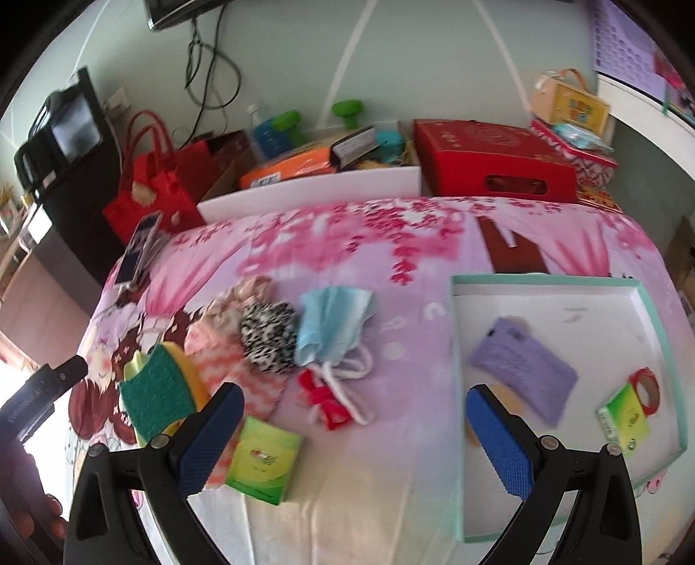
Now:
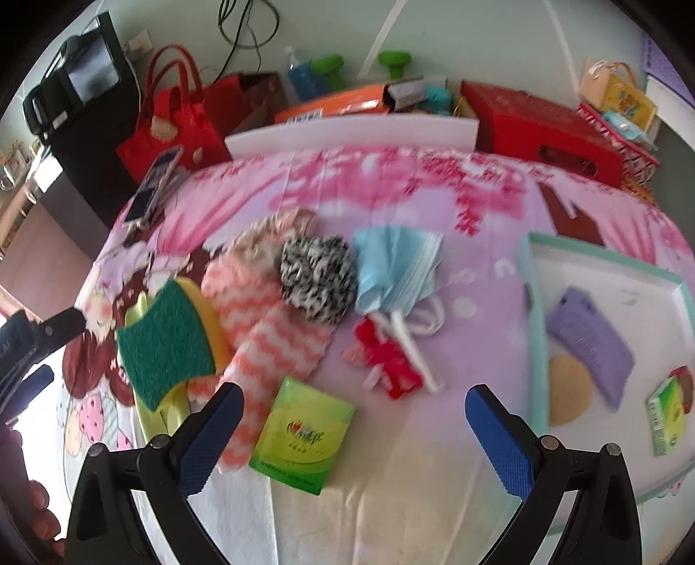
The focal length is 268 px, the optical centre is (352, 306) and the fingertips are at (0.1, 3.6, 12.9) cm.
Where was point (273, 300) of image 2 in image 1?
[237, 357]
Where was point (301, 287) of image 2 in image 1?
[257, 347]
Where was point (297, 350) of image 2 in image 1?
[257, 395]
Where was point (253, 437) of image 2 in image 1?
[226, 462]
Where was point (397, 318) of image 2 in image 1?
[326, 368]
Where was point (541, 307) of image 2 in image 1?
[458, 346]
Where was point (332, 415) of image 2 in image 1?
[283, 444]
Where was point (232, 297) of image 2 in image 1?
[206, 356]
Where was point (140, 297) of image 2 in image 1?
[135, 354]
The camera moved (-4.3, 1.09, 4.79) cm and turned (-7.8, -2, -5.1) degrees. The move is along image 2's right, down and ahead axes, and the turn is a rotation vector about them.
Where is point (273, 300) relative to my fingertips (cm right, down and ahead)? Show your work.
Same point in image 1: (237, 357)
Lens distortion: too large to triangulate
Depth ≈ 18.8 cm
Right of the camera ≈ -5.7 cm
Down from the camera ≈ -0.4 cm
From the fingertips = (right, down, depth) - fingertips = (-5.7, -0.4, 18.8) - (0.1, 3.6, 12.9) = (-5.8, -4.0, 5.9) cm
Would closing now pinch that exact spot? no
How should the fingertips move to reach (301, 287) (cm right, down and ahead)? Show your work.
Same point in image 1: (257, 347)
Lens distortion: too large to triangulate
Depth ≈ 18.3 cm
Right of the camera = (x - centre x) · depth / focal length = (301 - 352) · 18.3 / 268 = -3.5 cm
Down from the camera = (y - centre y) · depth / focal length = (287 - 306) · 18.3 / 268 = -1.3 cm
From the fingertips = (right, down, depth) - fingertips = (-3.5, -1.3, 18.3) - (0.1, 3.6, 12.9) = (-3.6, -4.9, 5.4) cm
Would closing now pinch that exact spot? no
